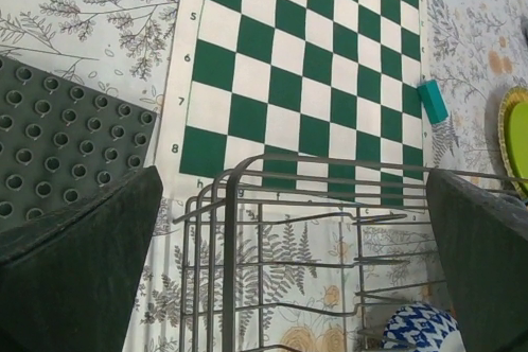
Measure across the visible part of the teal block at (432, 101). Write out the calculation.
Actual span ≈ 4.9 cm
Edges: (425, 83), (440, 120)
Span in the image = sqrt((440 - 425)^2 + (120 - 83)^2) = 40 px
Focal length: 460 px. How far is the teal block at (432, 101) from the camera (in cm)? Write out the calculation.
Depth = focal length * actual span / span in the image = 460 * 4.9 / 40 = 56.4 cm
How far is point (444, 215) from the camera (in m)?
0.131
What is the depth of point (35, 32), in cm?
29.6
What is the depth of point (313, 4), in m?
0.465
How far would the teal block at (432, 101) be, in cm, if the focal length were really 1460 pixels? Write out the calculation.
Depth = focal length * actual span / span in the image = 1460 * 4.9 / 40 = 178.9 cm
